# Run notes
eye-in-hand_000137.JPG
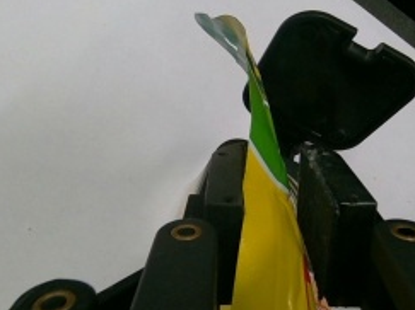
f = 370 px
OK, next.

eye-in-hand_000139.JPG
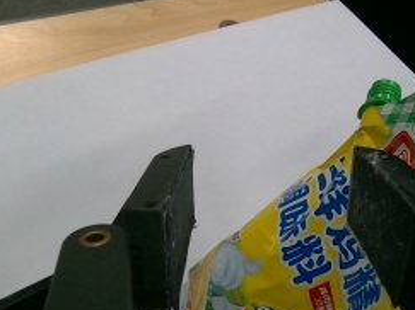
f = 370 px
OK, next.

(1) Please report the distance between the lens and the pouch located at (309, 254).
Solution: Measured from the camera, the pouch located at (309, 254) is 0.175m away.
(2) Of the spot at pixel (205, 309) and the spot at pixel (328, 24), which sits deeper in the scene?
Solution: Between the spot at pixel (205, 309) and the spot at pixel (328, 24), the greater distance from the camera belongs to the spot at pixel (328, 24).
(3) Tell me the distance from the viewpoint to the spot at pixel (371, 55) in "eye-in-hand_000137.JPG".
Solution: The photo places the spot at pixel (371, 55) in "eye-in-hand_000137.JPG" at a depth of 0.163m.
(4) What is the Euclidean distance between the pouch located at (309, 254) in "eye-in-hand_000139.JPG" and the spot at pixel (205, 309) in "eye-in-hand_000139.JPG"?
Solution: Measured point to point, the pouch located at (309, 254) in "eye-in-hand_000139.JPG" and the spot at pixel (205, 309) in "eye-in-hand_000139.JPG" are 0.072m apart.
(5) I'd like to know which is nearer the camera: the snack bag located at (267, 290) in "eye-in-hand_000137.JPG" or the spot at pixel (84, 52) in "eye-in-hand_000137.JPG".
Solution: Comparing how far the snack bag located at (267, 290) in "eye-in-hand_000137.JPG" and the spot at pixel (84, 52) in "eye-in-hand_000137.JPG" are from the camera, the nearer is the snack bag located at (267, 290) in "eye-in-hand_000137.JPG".
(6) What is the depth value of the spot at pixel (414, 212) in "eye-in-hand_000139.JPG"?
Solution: The camera's distance to the spot at pixel (414, 212) in "eye-in-hand_000139.JPG" comes out to 0.071m.
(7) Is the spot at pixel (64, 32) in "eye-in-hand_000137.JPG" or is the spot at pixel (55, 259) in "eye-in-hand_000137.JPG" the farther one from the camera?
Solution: In terms of distance to the camera, between the spot at pixel (64, 32) in "eye-in-hand_000137.JPG" and the spot at pixel (55, 259) in "eye-in-hand_000137.JPG" the larger belongs to the spot at pixel (64, 32) in "eye-in-hand_000137.JPG".
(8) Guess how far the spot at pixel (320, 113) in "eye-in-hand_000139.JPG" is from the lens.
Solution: Relative to the camera, the spot at pixel (320, 113) in "eye-in-hand_000139.JPG" sits at a depth of 0.430m.
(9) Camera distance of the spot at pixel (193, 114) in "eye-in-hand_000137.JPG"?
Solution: The spot at pixel (193, 114) in "eye-in-hand_000137.JPG" lies at roughly 0.305m from the camera.
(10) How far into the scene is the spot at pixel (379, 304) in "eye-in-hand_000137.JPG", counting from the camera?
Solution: The spot at pixel (379, 304) in "eye-in-hand_000137.JPG" is at a depth of 0.070m.
